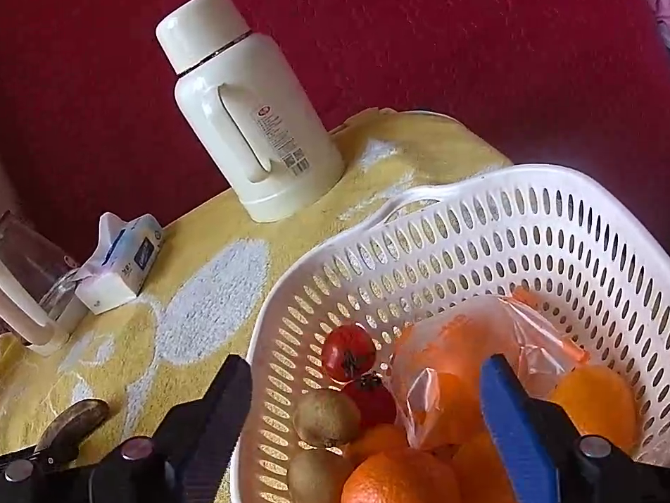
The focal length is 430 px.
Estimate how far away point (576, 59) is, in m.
0.824
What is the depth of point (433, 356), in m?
0.160
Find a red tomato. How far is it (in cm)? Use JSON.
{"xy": [349, 349], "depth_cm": 20.4}
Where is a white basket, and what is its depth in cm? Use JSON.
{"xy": [544, 228], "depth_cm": 19.8}
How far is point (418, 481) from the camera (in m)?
0.118
